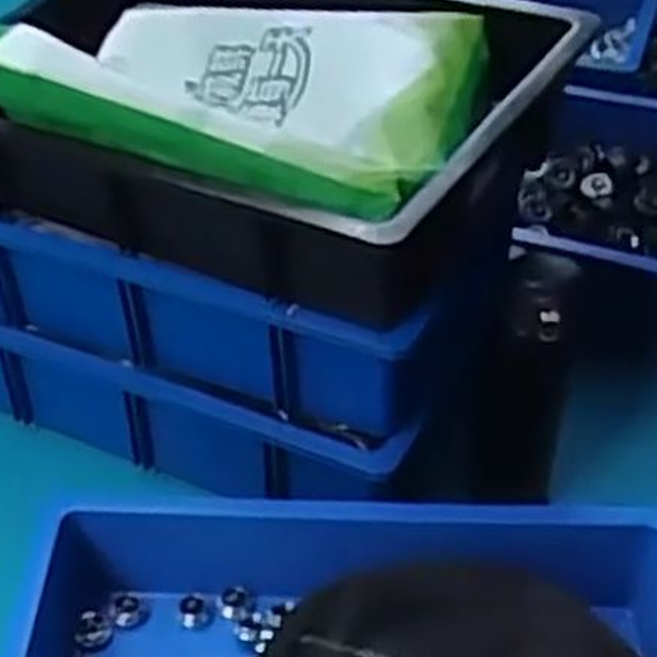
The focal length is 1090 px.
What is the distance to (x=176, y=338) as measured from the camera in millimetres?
797

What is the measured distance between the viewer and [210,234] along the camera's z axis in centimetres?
71.3

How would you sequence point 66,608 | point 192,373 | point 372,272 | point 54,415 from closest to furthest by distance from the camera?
point 372,272 → point 66,608 → point 192,373 → point 54,415

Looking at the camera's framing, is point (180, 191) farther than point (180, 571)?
No

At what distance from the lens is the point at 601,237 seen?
41.77 inches

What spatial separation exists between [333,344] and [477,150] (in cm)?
15.3

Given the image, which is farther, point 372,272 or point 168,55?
point 168,55

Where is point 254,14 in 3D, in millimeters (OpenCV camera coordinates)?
(-57, -238, 846)

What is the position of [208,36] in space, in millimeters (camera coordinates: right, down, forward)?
(-93, -222, 848)

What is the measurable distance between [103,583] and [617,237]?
587 mm

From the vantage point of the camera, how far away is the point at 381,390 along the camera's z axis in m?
0.743

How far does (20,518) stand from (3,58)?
0.416m

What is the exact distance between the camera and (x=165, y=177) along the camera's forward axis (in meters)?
0.702

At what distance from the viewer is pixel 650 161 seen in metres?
1.169

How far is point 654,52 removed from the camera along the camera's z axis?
4.866ft

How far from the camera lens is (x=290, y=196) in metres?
0.667

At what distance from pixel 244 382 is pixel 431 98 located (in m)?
0.240

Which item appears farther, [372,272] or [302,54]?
[302,54]

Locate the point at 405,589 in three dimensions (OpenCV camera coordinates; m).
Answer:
(0.051, 0.174, 0.720)

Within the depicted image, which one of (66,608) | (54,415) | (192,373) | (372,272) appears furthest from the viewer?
(54,415)

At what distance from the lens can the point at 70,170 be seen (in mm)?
737

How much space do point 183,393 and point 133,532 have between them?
0.121 metres

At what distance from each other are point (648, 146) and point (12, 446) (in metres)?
0.711
